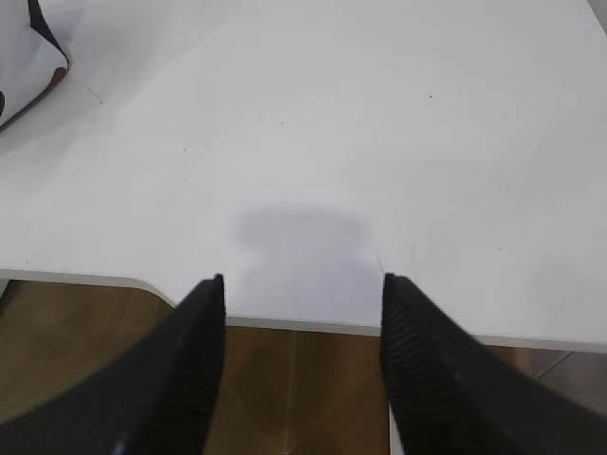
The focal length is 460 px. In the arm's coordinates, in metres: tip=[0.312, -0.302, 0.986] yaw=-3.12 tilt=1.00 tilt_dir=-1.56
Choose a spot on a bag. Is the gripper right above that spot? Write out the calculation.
Bag: at (34, 63)
Where the gripper would land: (291, 427)
Offset right in the picture ≈ -0.241 m
Offset up in the picture ≈ 0.319 m
Picture right, in the arm's axes = (cos(yaw), sin(yaw)) = (cos(-3.12), sin(-3.12)) = (-1.000, -0.022)
Picture up, in the arm's axes = (-sin(yaw), cos(yaw)) = (0.022, -1.000)
Move = offset right × picture right + offset up × picture up = -0.241 × (-1.000, -0.022) + 0.319 × (0.022, -1.000) = (0.248, -0.314) m
Target = tip + move = (0.312, -0.302) + (0.248, -0.314) = (0.560, -0.616) m
Distance to move = √(0.248² + (-0.314)²) = 0.400 m
Lined up (within 0.02 m)? 0.400 ≥ 0.02, so no
